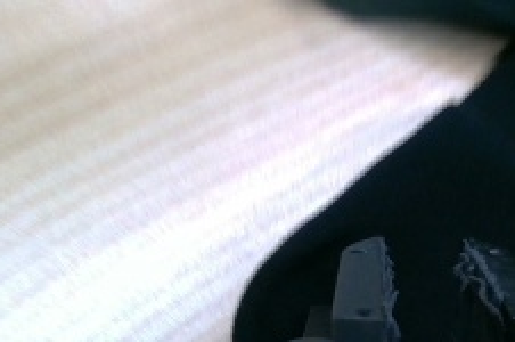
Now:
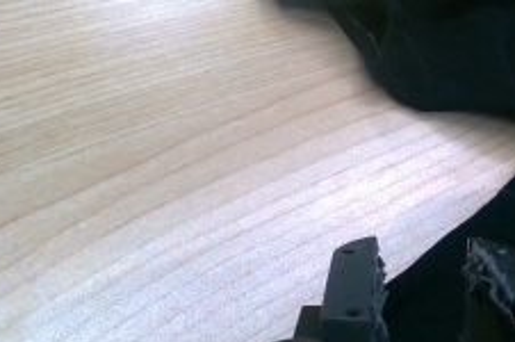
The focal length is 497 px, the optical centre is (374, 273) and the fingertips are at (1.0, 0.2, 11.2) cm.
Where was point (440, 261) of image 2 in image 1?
[401, 192]
